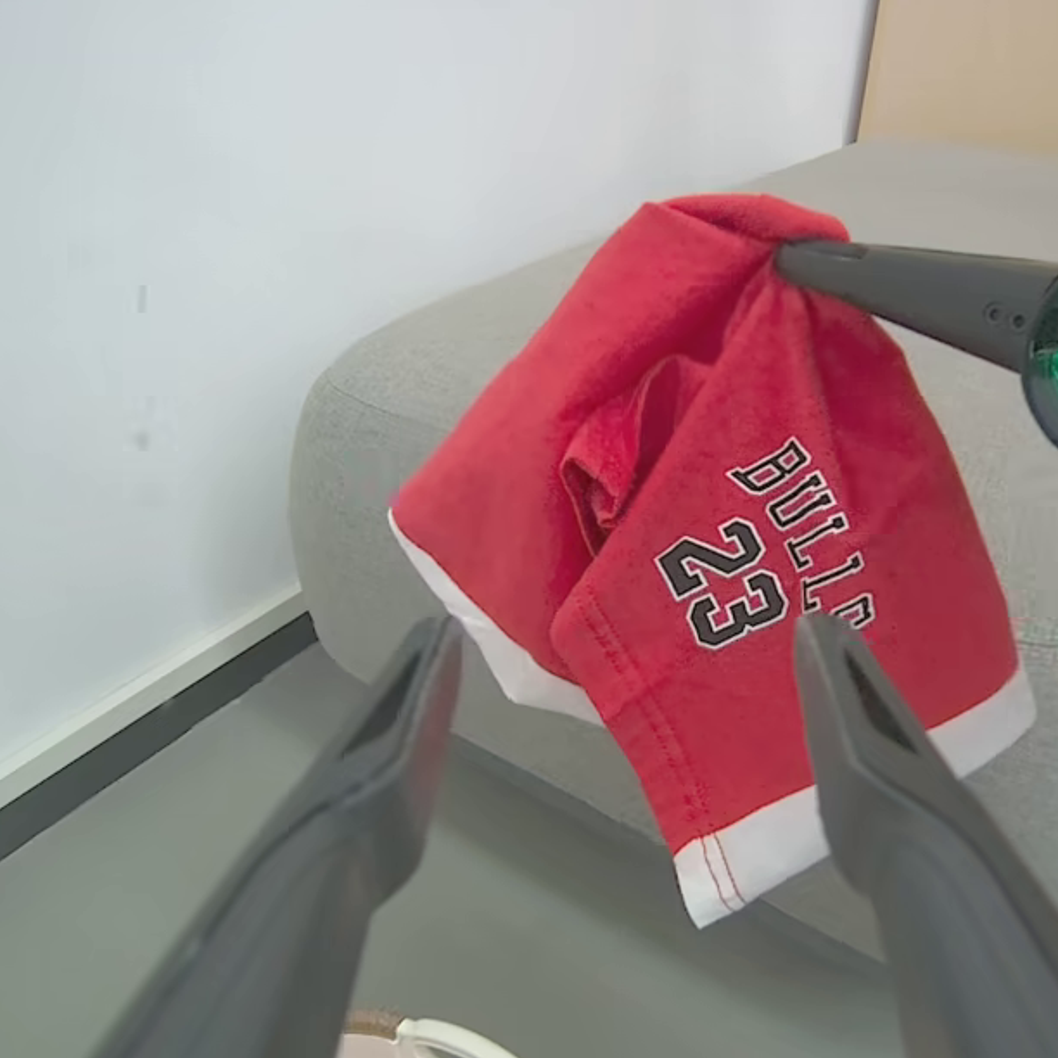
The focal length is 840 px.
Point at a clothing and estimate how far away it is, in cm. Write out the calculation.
Position in the image: (685, 486)
Endpoints: (495, 674), (931, 417)
Apparent size = sqrt((931 - 495)^2 + (674 - 417)^2) = 506 px
True size ≈ 16.2 cm
Distance from the camera = focal length * true size / apparent size = 840 * 16.2 / 506 = 26.9 cm
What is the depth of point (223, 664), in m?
0.701
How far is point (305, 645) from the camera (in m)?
0.769
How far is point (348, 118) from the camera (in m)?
0.618
